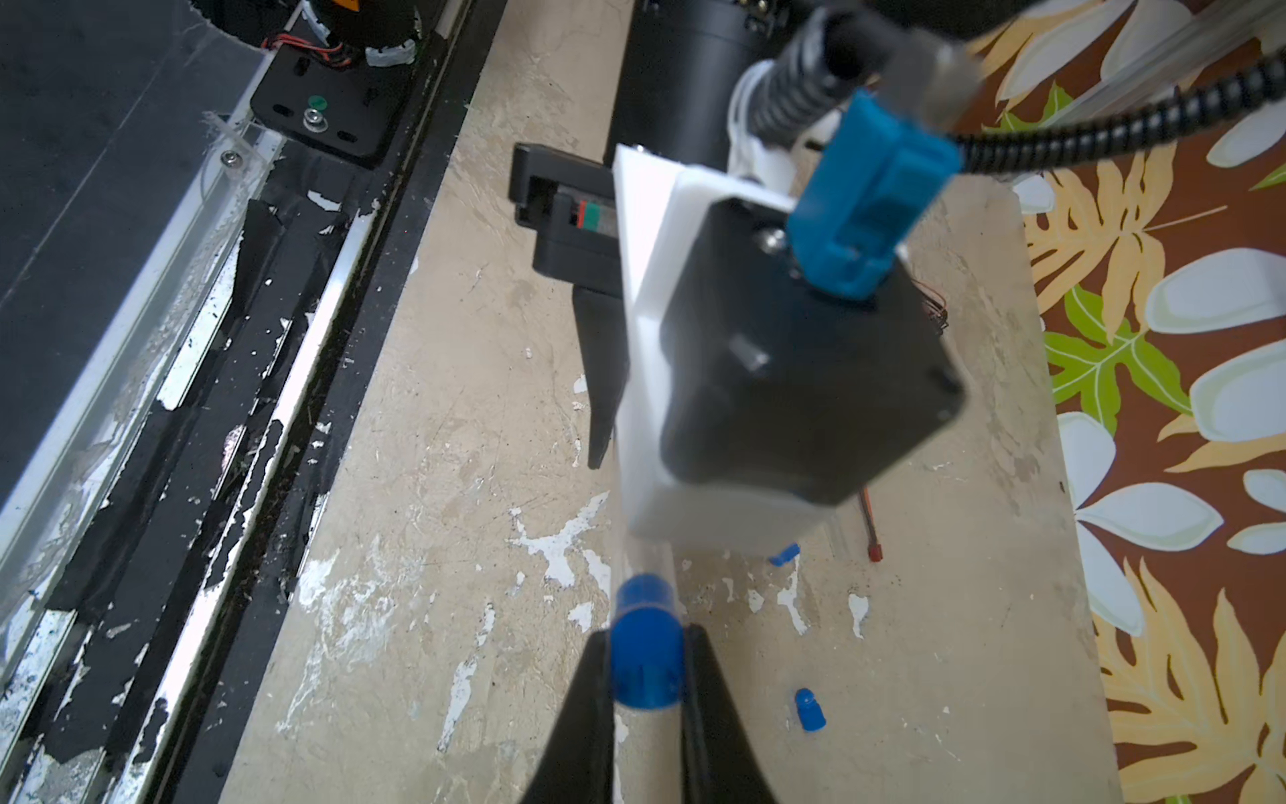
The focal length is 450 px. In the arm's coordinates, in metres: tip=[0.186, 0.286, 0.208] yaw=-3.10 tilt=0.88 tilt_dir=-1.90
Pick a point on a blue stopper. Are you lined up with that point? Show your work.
Blue stopper: pixel (647, 676)
Spot straight below the gripper: (643, 657)
Gap right in the image ~ -0.004 m
Gap up in the image ~ -0.002 m
Image right, in the arm's axes = (cos(yaw), sin(yaw)) = (cos(-3.10), sin(-3.10)) = (-0.999, -0.042)
Image up, in the arm's axes = (-sin(yaw), cos(yaw)) = (0.042, -0.999)
Move = gap right * image right + gap up * image up = -0.004 * (-0.999, -0.042) + (-0.002) * (0.042, -0.999) = (0.004, 0.002) m
Goal = tip + move = (0.186, 0.286) + (0.004, 0.002) = (0.190, 0.288) m
Distance to move = sqrt(0.004**2 + 0.002**2) = 0.004 m
Lined up (within 0.02 m)? 0.004 < 0.02, so yes
